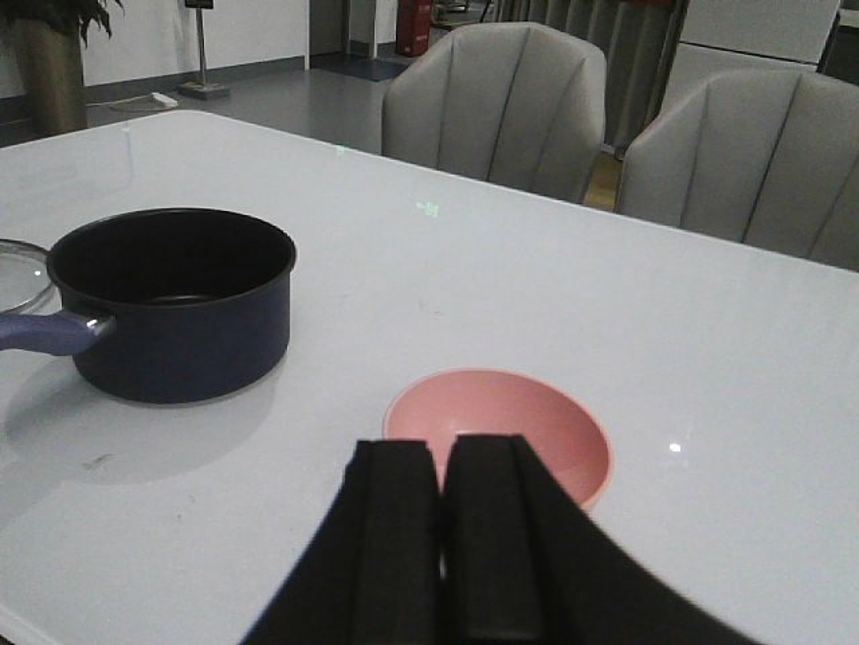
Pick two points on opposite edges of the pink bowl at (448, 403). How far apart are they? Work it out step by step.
True span ~ 13.5 cm
Edges: (387, 411), (610, 452)
Span in the image = sqrt((610 - 387)**2 + (452 - 411)**2) = 227 px
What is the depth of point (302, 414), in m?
0.479
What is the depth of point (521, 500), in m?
0.095
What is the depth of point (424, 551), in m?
0.083
